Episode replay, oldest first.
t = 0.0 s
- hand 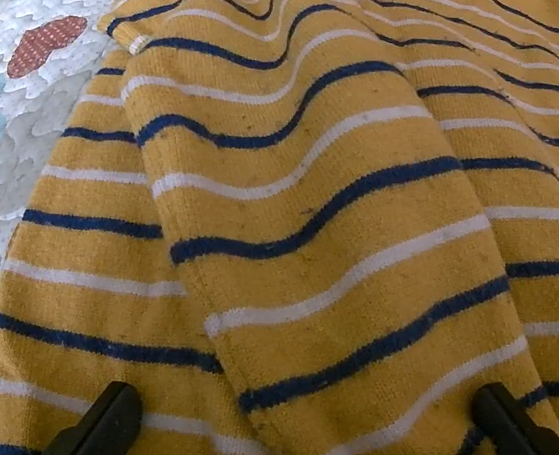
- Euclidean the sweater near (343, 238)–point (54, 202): 117 millimetres
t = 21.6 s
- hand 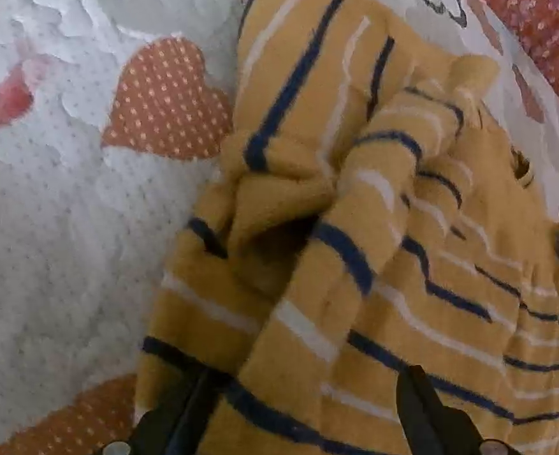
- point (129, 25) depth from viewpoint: 148 millimetres
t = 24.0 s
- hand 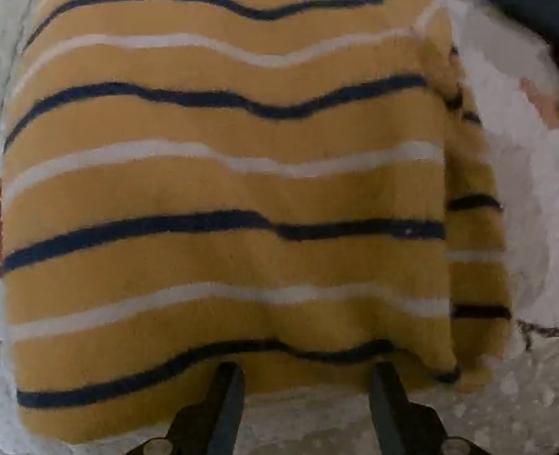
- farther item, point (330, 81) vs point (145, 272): Point (330, 81)
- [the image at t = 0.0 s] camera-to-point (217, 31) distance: 164 millimetres
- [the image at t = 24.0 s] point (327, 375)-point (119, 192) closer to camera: Point (119, 192)
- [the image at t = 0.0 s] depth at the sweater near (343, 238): 116 millimetres
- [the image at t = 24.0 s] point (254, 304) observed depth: 118 millimetres
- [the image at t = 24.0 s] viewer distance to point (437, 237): 121 millimetres
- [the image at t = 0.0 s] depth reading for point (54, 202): 144 millimetres
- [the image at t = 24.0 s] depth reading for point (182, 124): 112 millimetres
